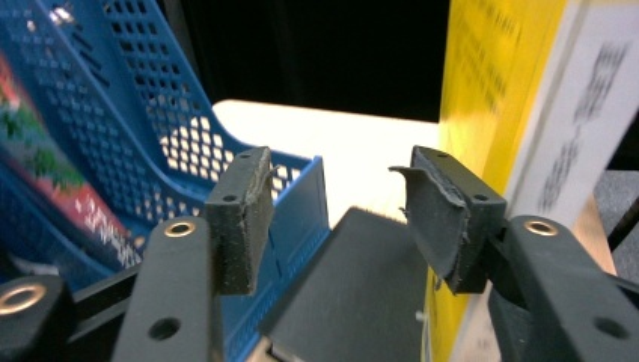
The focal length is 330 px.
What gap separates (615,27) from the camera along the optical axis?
0.07 m

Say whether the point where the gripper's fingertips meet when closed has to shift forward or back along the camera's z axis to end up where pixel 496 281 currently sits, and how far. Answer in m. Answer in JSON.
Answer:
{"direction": "back", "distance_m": 0.038}

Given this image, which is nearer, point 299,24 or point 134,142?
point 134,142

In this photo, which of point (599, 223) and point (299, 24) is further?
point (299, 24)

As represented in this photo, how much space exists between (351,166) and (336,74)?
0.94 metres

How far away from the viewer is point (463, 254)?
82mm

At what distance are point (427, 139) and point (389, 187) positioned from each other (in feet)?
0.42

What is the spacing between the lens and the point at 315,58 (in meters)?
1.30

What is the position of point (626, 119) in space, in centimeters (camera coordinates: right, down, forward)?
(7.2, -1.4, 7.6)

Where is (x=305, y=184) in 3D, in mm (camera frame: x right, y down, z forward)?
(-12, 3, 272)

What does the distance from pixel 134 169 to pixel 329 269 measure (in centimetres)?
19.6

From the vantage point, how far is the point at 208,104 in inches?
12.58

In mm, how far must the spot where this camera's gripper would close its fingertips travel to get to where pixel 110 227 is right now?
143

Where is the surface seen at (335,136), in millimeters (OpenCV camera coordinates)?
(24, -69, 503)

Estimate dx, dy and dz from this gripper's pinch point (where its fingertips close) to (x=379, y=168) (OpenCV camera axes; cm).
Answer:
(6.8, -1.9, 31.6)

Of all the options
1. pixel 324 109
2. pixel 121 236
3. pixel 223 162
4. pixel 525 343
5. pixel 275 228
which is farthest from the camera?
pixel 324 109

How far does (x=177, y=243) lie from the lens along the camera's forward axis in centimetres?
6.8

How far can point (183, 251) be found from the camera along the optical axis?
0.07 metres

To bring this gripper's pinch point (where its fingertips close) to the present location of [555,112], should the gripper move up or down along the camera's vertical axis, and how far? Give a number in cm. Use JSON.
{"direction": "up", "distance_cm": 1.9}

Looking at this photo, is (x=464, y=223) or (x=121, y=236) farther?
(x=121, y=236)

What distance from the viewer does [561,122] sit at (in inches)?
3.09

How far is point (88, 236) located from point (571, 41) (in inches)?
8.42

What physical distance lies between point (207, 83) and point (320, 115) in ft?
3.76

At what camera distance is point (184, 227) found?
75mm

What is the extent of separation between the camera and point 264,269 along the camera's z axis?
24.7 centimetres

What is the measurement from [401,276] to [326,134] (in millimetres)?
301

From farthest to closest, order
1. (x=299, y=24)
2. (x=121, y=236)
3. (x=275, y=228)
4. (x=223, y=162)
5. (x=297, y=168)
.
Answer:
(x=299, y=24)
(x=223, y=162)
(x=297, y=168)
(x=275, y=228)
(x=121, y=236)
